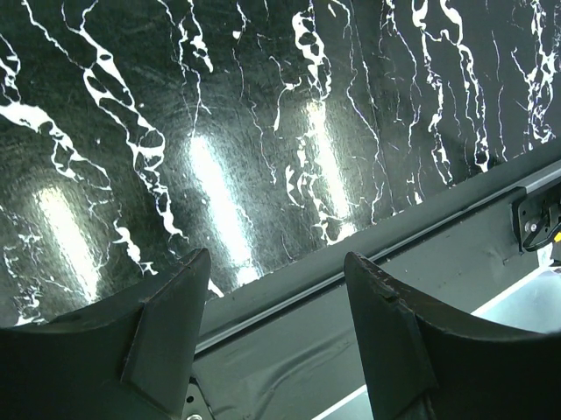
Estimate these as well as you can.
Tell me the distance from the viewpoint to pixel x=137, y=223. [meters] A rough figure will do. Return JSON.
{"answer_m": 0.26}
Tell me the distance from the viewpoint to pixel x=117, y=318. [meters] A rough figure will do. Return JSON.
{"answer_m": 0.07}
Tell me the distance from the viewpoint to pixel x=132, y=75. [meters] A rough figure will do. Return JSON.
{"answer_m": 0.24}
